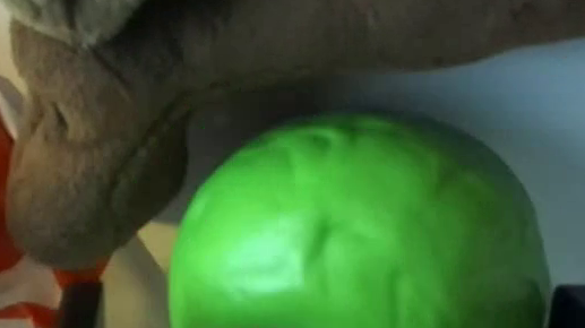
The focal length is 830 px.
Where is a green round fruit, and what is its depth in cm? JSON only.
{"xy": [362, 275], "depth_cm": 14.1}
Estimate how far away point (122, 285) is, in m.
0.23
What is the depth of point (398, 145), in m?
0.15
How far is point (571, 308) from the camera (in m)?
0.15
